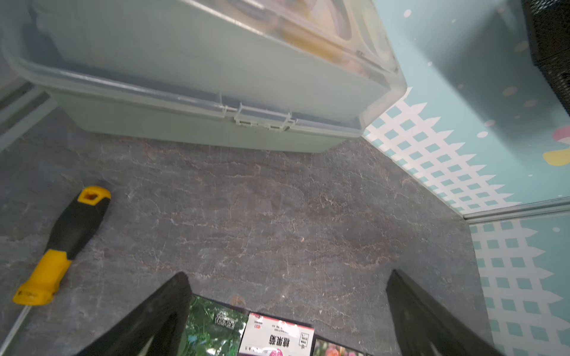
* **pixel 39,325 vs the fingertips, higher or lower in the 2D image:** lower
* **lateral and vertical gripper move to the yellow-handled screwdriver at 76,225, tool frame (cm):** left: 21.4; down: 4.7
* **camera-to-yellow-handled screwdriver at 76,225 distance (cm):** 20.0
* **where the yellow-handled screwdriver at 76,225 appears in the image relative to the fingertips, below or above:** above
